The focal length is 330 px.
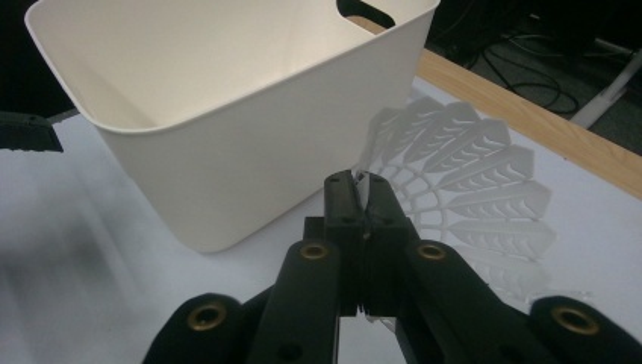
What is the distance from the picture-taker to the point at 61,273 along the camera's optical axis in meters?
0.258

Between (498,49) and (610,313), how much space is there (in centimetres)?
172.6

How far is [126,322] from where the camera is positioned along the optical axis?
9.33 inches

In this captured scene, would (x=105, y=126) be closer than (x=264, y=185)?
Yes

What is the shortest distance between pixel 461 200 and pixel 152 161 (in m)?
0.153

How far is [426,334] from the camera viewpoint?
0.061 m

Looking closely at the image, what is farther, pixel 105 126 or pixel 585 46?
pixel 585 46

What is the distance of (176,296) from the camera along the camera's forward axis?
24.9 cm

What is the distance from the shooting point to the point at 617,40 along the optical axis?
5.022 ft

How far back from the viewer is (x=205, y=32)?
12.60 inches

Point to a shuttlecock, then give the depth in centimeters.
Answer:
[462, 175], 15.1 centimeters

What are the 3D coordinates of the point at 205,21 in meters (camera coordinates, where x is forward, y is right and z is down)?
(0.313, -0.110, -0.153)

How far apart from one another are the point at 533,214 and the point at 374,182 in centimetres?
7.4

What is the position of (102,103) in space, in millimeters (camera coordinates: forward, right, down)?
(271, -181, -64)

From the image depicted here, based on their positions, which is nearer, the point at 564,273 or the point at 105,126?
the point at 105,126

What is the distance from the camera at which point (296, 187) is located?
0.268m

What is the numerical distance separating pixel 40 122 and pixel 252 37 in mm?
227

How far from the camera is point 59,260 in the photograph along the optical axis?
0.265m
